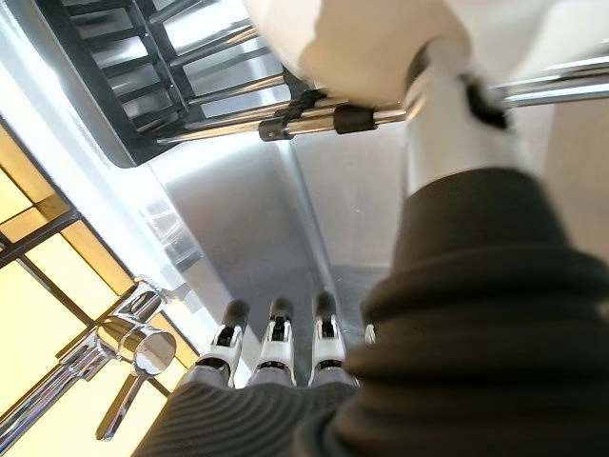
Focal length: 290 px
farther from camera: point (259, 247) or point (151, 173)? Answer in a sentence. That would be point (259, 247).
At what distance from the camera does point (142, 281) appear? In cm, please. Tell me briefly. Maybe 32.9 centimeters.
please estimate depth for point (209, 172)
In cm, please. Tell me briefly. Around 29.2 centimeters.
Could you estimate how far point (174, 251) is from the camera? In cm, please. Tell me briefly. Somewhere near 29.5 centimeters.
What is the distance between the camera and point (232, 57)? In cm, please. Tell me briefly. 21.9 centimeters.
